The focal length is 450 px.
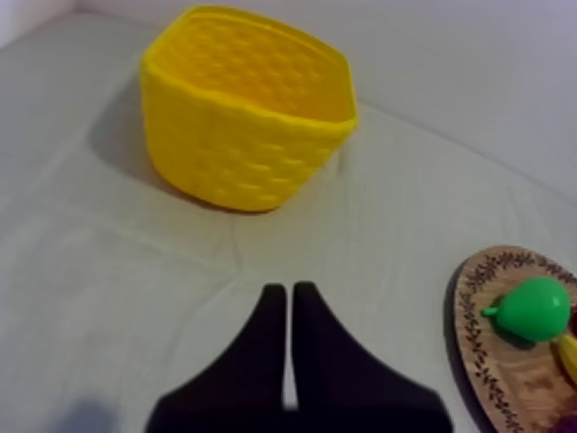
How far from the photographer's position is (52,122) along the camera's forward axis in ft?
1.382

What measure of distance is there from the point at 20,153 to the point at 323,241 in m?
0.312

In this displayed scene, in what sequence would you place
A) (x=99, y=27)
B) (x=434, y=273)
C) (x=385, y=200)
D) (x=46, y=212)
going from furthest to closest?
1. (x=99, y=27)
2. (x=385, y=200)
3. (x=434, y=273)
4. (x=46, y=212)

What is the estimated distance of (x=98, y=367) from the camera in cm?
26.4

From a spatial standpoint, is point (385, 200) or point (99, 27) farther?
point (99, 27)

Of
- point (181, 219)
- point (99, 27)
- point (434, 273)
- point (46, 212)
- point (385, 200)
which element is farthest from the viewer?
point (99, 27)

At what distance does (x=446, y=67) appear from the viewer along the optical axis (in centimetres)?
64.6

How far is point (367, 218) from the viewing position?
1.583 ft

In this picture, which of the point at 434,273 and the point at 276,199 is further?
the point at 434,273

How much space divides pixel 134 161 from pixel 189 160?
3.35 inches

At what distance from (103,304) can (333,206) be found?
0.869 ft

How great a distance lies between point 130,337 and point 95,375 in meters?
0.040

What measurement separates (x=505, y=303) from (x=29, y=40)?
0.693 m

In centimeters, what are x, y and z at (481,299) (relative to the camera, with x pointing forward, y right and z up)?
(42.7, 20.1, -8.7)

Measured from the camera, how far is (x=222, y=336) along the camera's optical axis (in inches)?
12.48

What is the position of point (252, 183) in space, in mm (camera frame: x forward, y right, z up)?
(384, -31, 28)

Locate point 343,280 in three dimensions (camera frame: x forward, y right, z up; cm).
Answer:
(40.1, 5.0, -5.8)

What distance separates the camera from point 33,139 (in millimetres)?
394

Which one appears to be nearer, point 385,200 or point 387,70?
point 385,200

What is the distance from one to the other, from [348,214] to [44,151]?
0.322 metres

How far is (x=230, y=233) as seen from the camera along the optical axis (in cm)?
39.8

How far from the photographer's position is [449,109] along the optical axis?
68.8cm

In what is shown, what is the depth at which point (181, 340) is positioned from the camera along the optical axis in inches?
11.92
